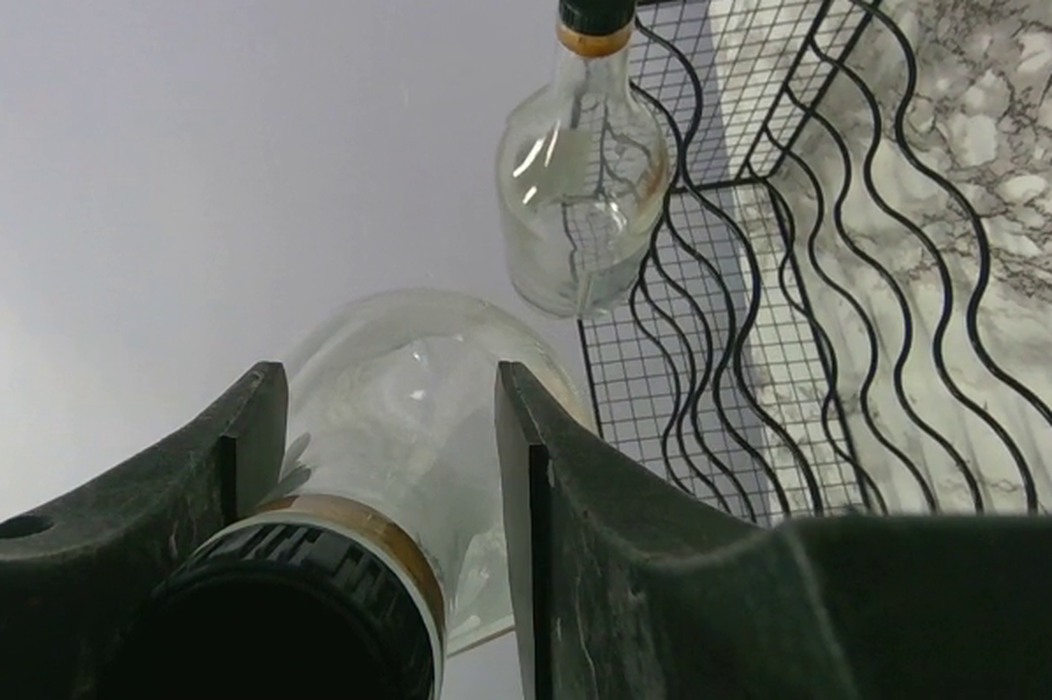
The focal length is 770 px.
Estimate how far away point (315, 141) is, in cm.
68.0
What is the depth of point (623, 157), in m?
0.36
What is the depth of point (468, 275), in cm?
66.8
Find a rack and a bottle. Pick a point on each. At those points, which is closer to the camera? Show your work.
Rack: at (803, 387), depth: about 50.5 cm
Bottle: at (584, 153), depth: about 35.7 cm
Comparison: 35.7 < 50.5
Answer: bottle
